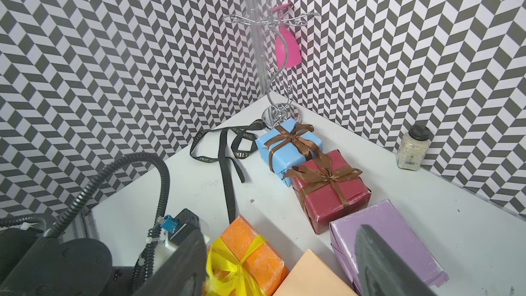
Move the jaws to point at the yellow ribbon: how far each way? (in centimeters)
Left by 5.0 centimeters, then down by 29.9 centimeters.
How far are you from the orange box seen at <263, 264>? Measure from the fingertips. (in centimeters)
33.6 centimeters.
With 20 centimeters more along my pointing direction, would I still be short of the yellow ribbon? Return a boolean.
False
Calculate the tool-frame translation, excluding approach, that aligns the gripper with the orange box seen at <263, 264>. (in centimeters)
Left by 0.8 centimeters, then down by 29.4 centimeters.
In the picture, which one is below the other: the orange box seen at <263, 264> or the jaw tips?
The orange box seen at <263, 264>.
